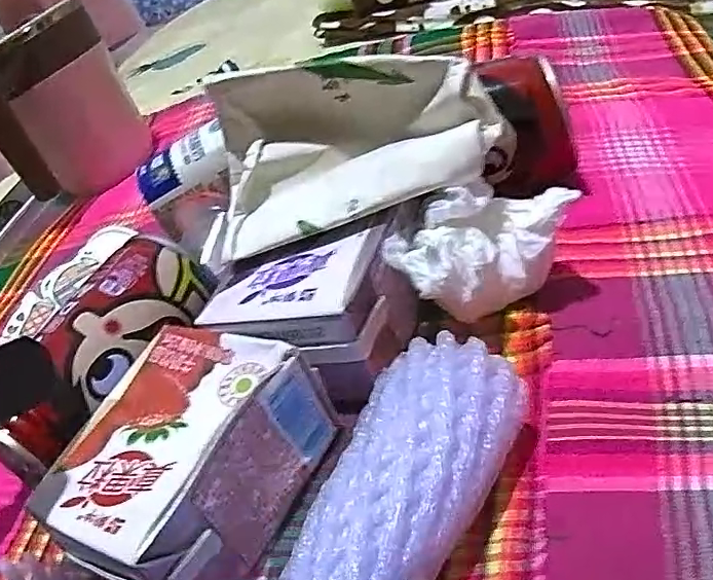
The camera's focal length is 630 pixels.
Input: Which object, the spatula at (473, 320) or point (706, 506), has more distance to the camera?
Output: Can't see any spatula
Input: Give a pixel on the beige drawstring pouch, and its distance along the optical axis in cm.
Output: Not in frame
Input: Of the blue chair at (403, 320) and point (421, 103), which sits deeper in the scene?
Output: Not visible
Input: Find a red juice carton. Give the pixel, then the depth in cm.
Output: (183, 455), 14 centimetres
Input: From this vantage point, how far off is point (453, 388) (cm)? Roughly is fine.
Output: 14
